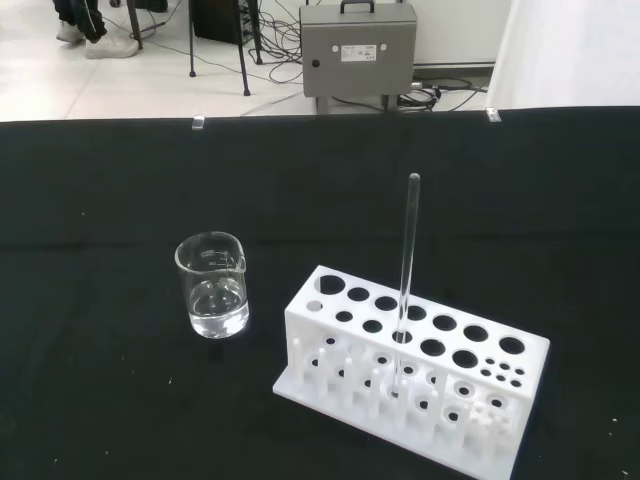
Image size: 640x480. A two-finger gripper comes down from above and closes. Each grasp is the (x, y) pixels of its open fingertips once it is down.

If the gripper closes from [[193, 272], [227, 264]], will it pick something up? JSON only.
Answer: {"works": false, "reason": "too_narrow"}

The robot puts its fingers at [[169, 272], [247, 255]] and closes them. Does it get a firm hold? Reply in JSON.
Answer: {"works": true}

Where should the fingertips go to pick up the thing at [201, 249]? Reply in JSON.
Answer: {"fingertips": [[168, 280], [254, 266]]}

